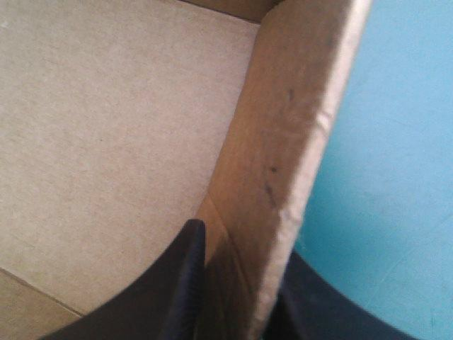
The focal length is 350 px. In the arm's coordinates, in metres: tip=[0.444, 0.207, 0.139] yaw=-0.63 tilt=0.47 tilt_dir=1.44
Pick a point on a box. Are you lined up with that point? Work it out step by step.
Box: pixel (126, 125)
Where the gripper would land: (229, 245)
Error right in the image: about -0.062 m
Error up in the image: about 0.048 m
Image right, in the arm's axes = (cos(yaw), sin(yaw)) = (cos(-0.63), sin(-0.63)) = (0.808, -0.589)
Image up, in the arm's axes = (-sin(yaw), cos(yaw)) = (0.589, 0.808)
Move = error right * image right + error up * image up = -0.062 * (0.808, -0.589) + 0.048 * (0.589, 0.808) = (-0.022, 0.075) m
New position = tip + move = (0.444, 0.207) + (-0.022, 0.075) = (0.422, 0.282) m
Length of the move = sqrt((-0.022)^2 + 0.075^2) = 0.078 m
Lined up (within 0.02 m)? 0.078 >= 0.02, so no
